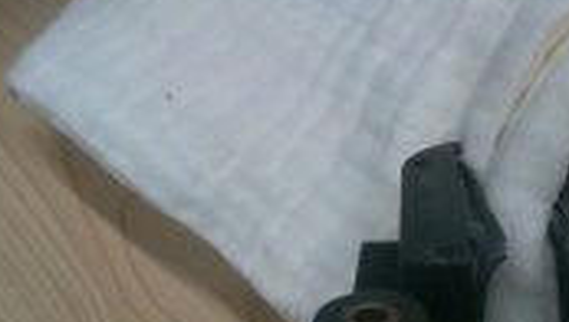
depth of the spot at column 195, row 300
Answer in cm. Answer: The depth is 15.5 cm.
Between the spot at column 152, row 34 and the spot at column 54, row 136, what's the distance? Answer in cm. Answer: Best guess: 3.7 cm.
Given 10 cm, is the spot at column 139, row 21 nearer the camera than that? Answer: Nope.
